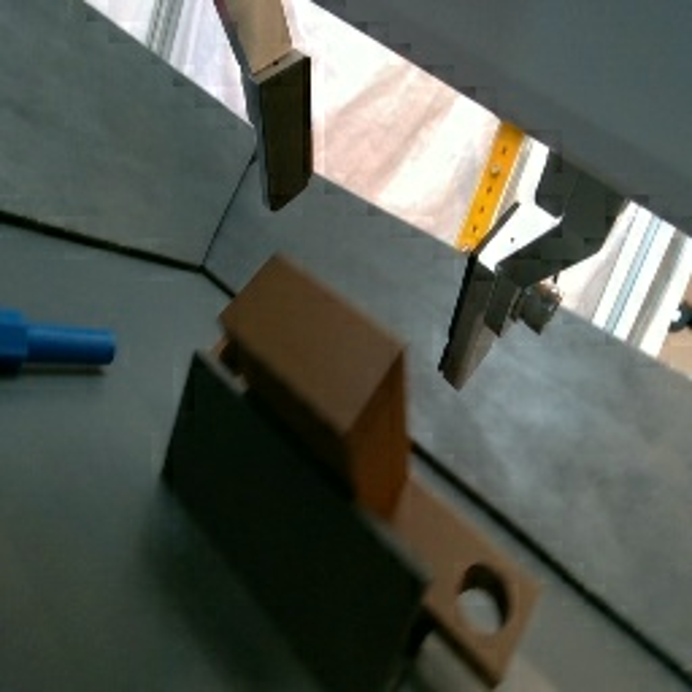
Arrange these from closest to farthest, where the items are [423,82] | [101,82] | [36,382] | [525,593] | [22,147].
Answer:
[525,593], [36,382], [22,147], [101,82], [423,82]

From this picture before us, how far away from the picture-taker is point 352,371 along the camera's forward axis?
12.9 cm

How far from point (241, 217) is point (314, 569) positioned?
18.66 inches

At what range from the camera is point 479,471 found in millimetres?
355

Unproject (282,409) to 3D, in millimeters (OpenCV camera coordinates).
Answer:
(-20, 16, 150)

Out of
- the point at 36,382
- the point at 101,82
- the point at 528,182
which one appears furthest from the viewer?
the point at 528,182

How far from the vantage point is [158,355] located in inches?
11.44

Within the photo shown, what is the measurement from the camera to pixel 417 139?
1.918 feet

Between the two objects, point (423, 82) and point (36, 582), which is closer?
point (36, 582)

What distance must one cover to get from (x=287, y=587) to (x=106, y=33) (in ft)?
1.643

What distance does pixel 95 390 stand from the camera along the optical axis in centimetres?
22.2

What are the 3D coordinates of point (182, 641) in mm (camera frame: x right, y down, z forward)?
(-50, 70, 134)

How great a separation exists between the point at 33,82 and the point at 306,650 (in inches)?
17.27

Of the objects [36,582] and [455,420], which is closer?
[36,582]

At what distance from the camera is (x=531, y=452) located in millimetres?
358

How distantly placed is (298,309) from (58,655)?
101mm

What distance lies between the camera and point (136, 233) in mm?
445

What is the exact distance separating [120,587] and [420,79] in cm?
58.4

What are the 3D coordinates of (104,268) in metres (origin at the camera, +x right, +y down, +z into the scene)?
(-0.208, -0.053, 0.374)

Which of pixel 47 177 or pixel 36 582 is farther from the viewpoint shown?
pixel 47 177

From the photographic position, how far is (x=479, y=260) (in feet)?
0.342

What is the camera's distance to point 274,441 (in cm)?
15.9

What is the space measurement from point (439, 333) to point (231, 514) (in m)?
0.306
